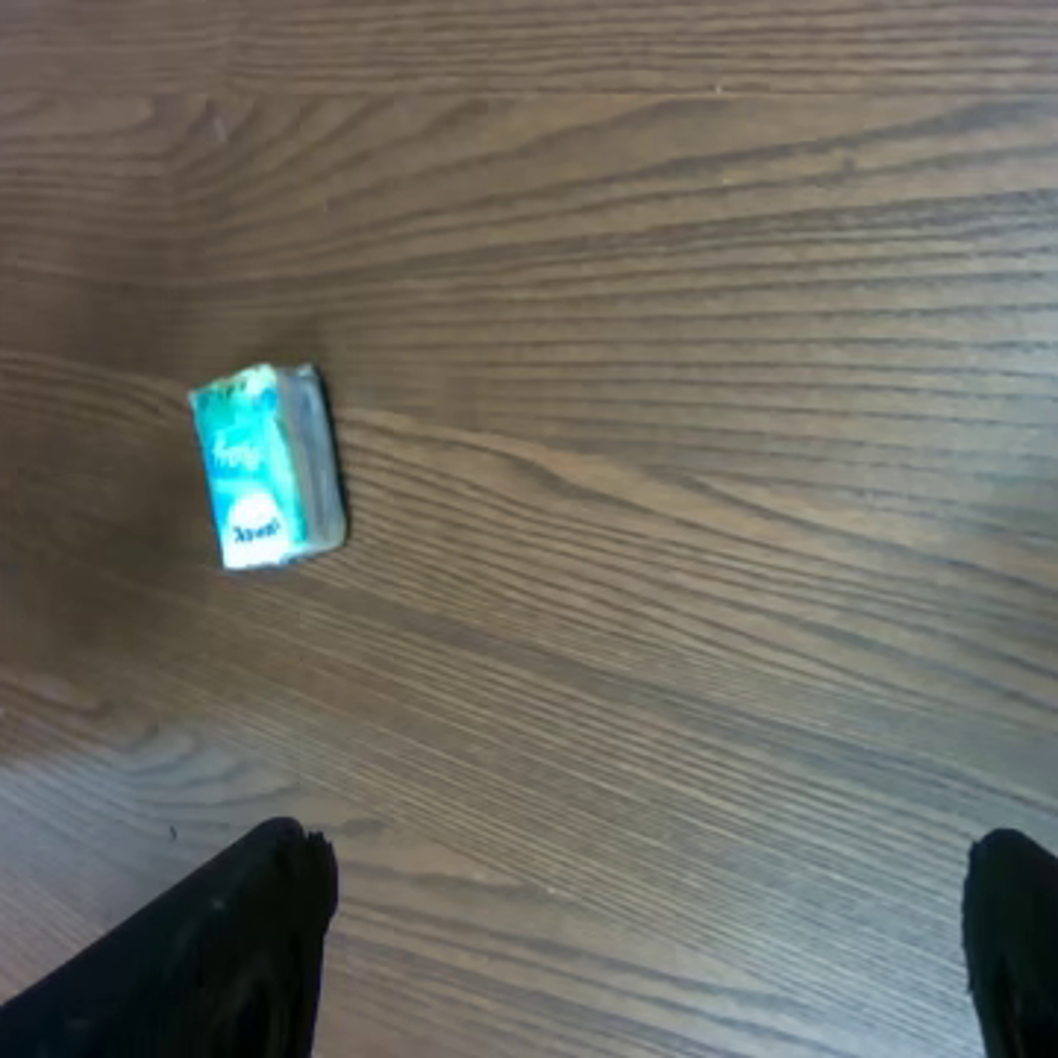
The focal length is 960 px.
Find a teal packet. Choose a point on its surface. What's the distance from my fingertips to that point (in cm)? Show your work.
Where the fingertips would meet: pixel (665, 874), depth ≈ 9.5 cm
Teal packet: pixel (260, 415), depth ≈ 36.2 cm
Ahead = object depth − fingertip depth = 36.2 − 9.5 = 26.7 cm
Right of the fingertips ≈ -15.5 cm
Down from the fingertips ≈ -7.6 cm
Distance = √(ahead² + right² + down²) = √(26.7² + (-15.5)² + (-7.6)²) = 31.8 cm
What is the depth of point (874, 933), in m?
0.298
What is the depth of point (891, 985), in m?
0.296
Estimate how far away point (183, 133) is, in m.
0.412
